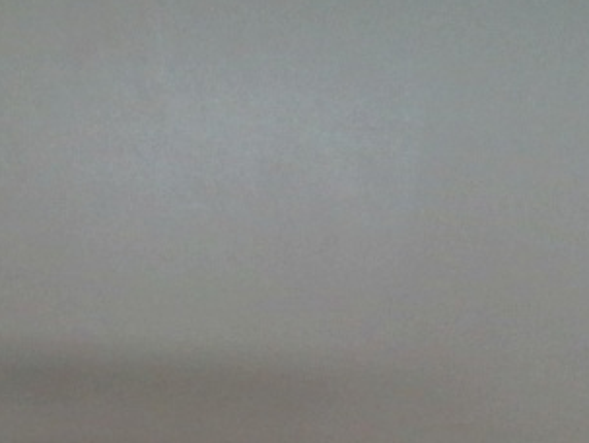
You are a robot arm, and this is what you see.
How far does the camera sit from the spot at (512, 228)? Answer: ~0.553 m
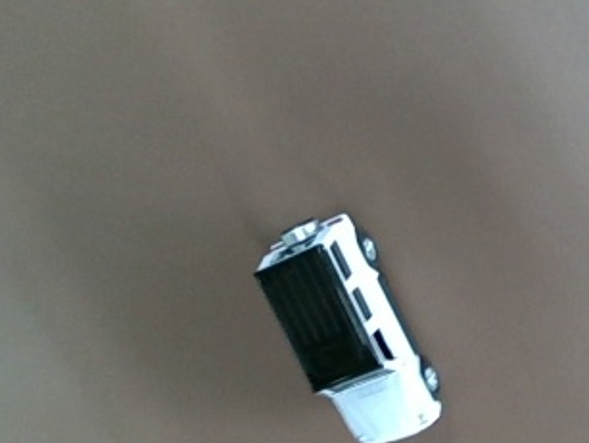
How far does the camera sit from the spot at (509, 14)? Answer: ~0.357 m
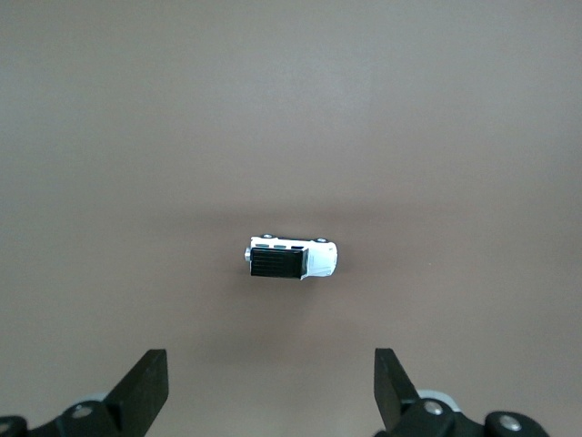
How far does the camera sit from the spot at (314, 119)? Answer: ~0.492 m
